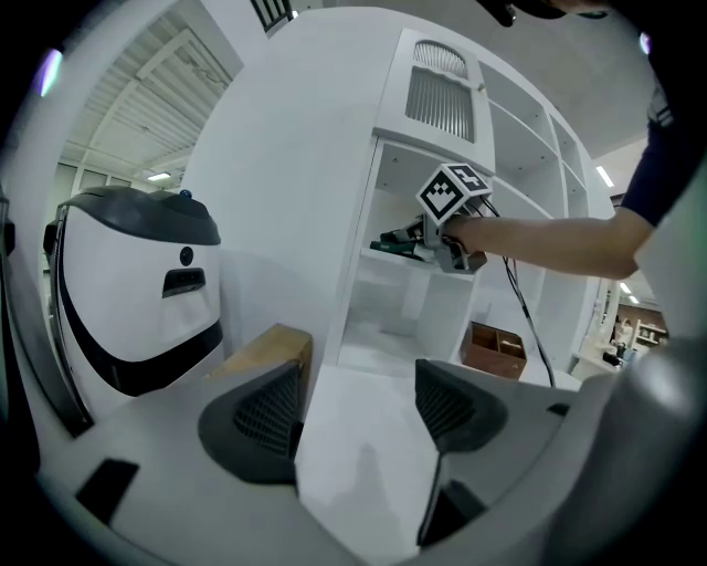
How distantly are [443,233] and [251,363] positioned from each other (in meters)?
0.511

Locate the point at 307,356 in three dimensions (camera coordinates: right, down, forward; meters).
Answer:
(-0.182, 0.280, 0.590)

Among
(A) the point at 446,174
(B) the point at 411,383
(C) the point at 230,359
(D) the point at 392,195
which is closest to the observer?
(A) the point at 446,174

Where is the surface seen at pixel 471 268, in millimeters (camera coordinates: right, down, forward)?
(193, -25, 246)

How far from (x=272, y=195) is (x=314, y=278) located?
39.9cm

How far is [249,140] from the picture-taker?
591 millimetres

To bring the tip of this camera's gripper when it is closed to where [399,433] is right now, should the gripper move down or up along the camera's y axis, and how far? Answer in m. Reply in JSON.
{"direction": "down", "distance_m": 0.163}

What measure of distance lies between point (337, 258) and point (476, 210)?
1.584ft

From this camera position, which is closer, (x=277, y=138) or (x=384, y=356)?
(x=384, y=356)

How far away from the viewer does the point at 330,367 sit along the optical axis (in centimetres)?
32.2

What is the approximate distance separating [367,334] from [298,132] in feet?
2.930

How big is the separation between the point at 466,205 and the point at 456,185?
54 millimetres

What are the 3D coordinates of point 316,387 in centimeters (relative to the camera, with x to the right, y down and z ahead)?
(-6.8, 18.2, 25.8)

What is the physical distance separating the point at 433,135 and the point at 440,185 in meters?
0.188

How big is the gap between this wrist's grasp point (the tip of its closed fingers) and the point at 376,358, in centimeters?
30.8

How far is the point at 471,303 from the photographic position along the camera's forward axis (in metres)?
0.320

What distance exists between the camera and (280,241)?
2.068ft

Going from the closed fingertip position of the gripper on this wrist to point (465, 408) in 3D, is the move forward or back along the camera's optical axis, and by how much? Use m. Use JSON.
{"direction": "back", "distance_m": 0.067}

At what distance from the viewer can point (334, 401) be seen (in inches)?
9.16

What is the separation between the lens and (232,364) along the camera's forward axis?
0.332 m

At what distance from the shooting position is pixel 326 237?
0.622 metres

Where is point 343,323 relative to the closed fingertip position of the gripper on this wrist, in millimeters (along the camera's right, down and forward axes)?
(-33, 28, 216)

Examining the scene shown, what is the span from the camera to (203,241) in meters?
0.402

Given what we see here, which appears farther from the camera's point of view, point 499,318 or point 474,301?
point 499,318

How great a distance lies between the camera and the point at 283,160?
59.5 centimetres

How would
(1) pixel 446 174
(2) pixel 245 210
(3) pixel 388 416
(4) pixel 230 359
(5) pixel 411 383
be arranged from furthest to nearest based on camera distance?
1. (2) pixel 245 210
2. (4) pixel 230 359
3. (5) pixel 411 383
4. (3) pixel 388 416
5. (1) pixel 446 174

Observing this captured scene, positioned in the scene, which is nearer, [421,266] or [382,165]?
[421,266]
